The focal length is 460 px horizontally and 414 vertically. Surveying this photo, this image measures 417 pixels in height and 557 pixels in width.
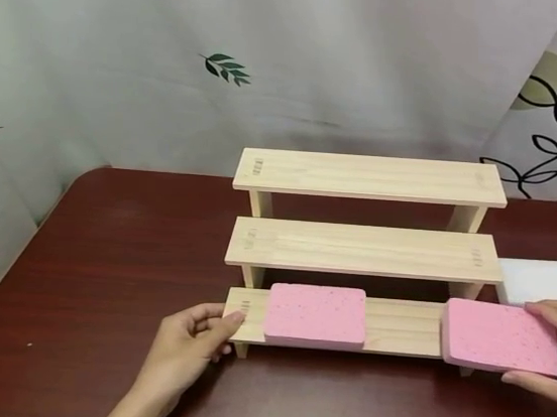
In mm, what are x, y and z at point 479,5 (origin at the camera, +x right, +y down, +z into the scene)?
(202, -227, 433)

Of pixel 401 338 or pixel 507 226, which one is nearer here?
pixel 401 338

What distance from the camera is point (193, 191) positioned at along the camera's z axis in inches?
29.92

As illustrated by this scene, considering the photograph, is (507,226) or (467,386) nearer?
(467,386)

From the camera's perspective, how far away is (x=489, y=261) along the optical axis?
0.50 meters

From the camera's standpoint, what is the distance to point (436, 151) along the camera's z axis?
25.08 inches

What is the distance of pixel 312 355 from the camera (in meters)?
0.55

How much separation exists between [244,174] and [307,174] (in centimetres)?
7.1

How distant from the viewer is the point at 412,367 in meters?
0.53

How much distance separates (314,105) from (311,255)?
0.23m

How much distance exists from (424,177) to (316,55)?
0.675 ft

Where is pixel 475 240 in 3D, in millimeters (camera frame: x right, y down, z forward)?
(222, 41, 511)

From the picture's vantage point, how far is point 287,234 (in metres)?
0.53

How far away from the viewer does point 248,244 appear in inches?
20.84

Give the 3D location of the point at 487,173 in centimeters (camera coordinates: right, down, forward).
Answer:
(24.0, -4.4, 51.1)

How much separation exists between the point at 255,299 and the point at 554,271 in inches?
15.07

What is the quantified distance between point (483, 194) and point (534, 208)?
25.7 centimetres

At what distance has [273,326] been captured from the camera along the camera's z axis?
50.2 cm

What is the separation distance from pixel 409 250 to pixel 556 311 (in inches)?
6.06

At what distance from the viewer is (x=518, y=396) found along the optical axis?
50.2 cm

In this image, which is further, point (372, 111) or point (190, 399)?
point (372, 111)
